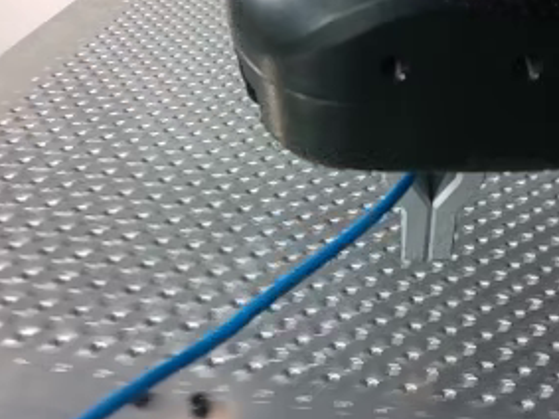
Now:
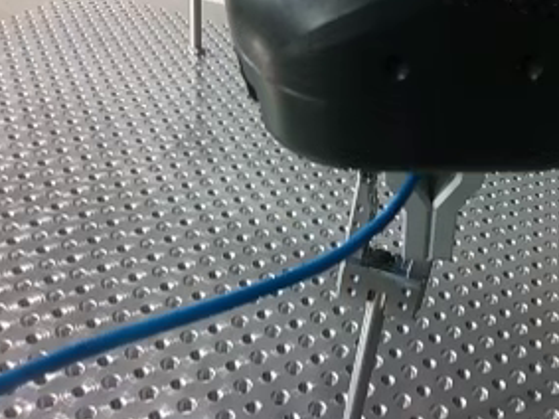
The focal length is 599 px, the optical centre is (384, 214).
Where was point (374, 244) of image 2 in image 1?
out of view
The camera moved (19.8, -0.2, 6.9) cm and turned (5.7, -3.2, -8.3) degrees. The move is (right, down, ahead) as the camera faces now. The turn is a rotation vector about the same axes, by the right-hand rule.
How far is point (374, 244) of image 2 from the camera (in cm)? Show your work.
Match in image 1: out of view, so can't triangulate
Estimated depth ~ 42.1 cm
